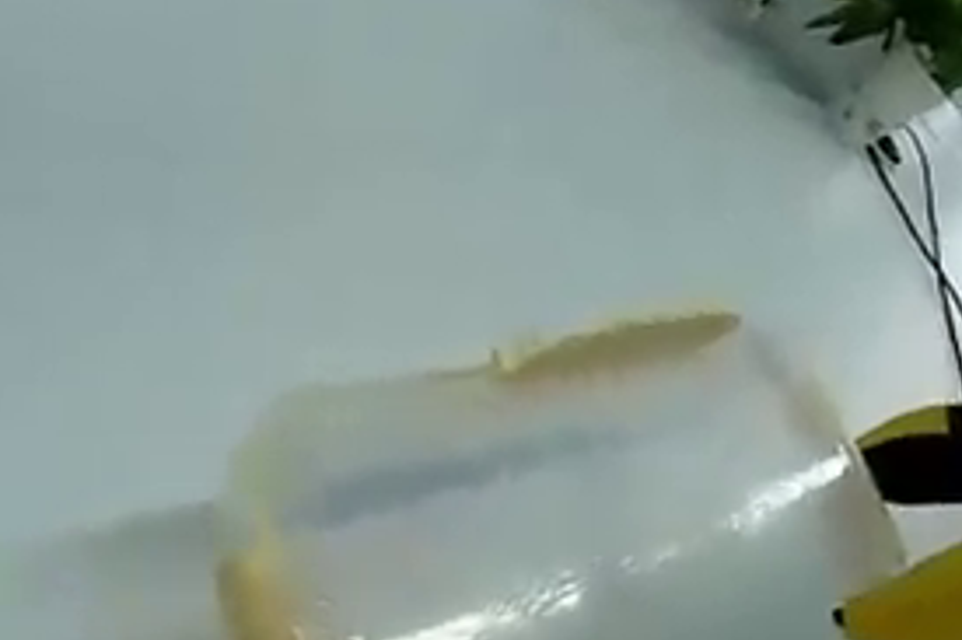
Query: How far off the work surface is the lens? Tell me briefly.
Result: The camera is 6.9in above the work surface.
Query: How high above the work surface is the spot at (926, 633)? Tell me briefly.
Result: Relative to the work surface, the height of the spot at (926, 633) is 3.8in.
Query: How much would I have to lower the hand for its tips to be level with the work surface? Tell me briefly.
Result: The tool tip's height over the work surface is 2.3in.
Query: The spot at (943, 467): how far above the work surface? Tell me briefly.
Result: Measured up from the work surface, the spot at (943, 467) is at 3.6in.
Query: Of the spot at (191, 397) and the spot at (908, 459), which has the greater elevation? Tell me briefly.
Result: Of the spot at (191, 397) and the spot at (908, 459), the spot at (908, 459) is higher.
